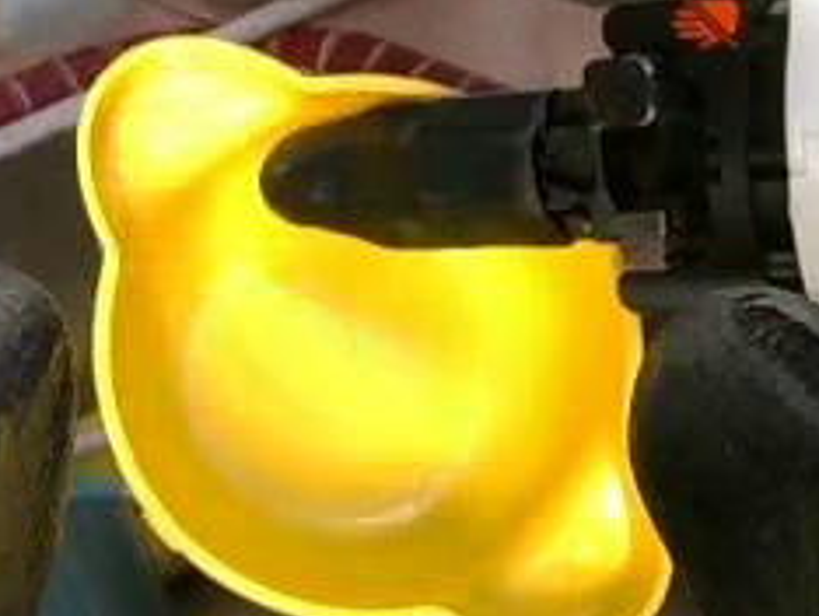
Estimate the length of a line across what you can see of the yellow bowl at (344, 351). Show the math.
Physical size ≈ 10.9 cm
Endpoints: (95, 372), (636, 328)
Apparent size = √((636 - 95)² + (372 - 328)²) = 543 px
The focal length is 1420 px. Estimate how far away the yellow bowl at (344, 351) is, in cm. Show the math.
Distance = focal length × physical size / apparent size = 1420 × 10.9 / 543 = 28.5 cm
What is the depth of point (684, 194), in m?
0.250
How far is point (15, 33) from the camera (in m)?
0.481
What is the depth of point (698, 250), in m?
0.254
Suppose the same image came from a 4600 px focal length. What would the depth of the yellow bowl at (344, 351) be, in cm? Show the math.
Distance = focal length × physical size / apparent size = 4600 × 10.9 / 543 = 92.3 cm
